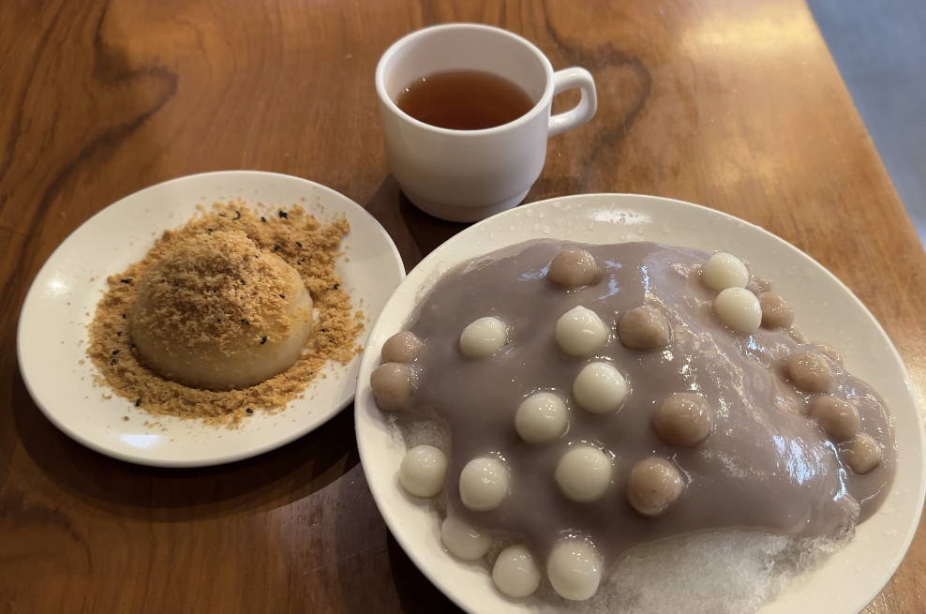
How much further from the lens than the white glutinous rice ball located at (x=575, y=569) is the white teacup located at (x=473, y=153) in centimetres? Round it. 11
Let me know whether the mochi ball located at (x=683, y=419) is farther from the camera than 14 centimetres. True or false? true
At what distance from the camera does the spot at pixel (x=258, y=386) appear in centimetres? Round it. 36
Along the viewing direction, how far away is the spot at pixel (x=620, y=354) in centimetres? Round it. 28
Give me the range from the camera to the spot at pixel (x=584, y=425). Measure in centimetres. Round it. 28
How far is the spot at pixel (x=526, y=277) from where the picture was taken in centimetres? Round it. 32
